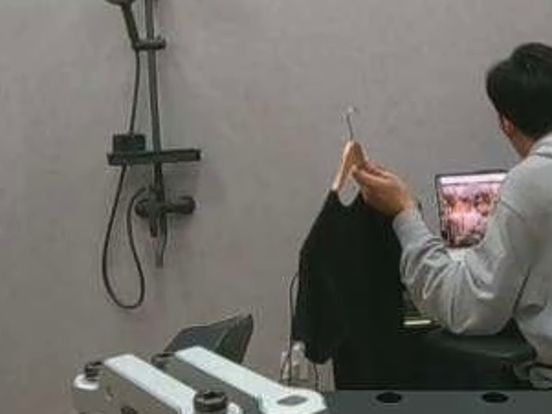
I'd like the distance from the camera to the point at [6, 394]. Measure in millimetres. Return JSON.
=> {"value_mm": 2562}
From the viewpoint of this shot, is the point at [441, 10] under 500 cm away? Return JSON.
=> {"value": true}
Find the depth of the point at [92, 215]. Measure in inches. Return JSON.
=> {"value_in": 97.4}
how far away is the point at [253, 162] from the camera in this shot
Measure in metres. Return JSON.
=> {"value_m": 2.379}
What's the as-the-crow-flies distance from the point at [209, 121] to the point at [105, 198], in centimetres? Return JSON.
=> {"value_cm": 42.5}
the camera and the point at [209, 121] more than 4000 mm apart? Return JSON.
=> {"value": false}
